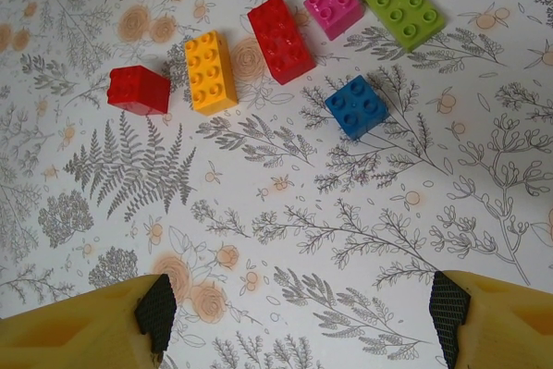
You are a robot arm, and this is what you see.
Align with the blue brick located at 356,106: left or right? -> Easy: right.
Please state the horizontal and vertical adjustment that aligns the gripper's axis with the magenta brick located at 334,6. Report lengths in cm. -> To line the gripper up with the magenta brick located at 334,6 in its own frame, it should move 2.7 centimetres right and 5.7 centimetres up.
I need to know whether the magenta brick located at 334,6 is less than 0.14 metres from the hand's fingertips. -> No
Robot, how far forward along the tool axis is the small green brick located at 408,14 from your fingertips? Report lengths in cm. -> About 20.0 centimetres, forward only.
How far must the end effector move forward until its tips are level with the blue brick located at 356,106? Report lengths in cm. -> 16.6 centimetres forward.
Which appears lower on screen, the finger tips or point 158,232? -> The finger tips are lower in the photo.
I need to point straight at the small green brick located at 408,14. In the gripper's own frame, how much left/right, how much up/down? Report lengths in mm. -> The alignment correction needed for the small green brick located at 408,14 in the gripper's frame is 78 millimetres right and 53 millimetres up.
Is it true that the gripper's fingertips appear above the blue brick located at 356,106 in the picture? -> No.
